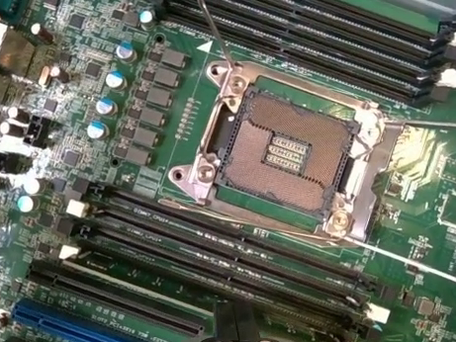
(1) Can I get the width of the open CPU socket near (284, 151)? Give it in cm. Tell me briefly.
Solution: Close to 8.5 centimetres.
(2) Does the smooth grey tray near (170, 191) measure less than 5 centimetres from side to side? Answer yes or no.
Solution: This photo doesn't show any smooth grey tray.
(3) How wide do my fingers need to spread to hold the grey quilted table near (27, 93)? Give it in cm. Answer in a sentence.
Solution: I don't see any grey quilted table in this image.
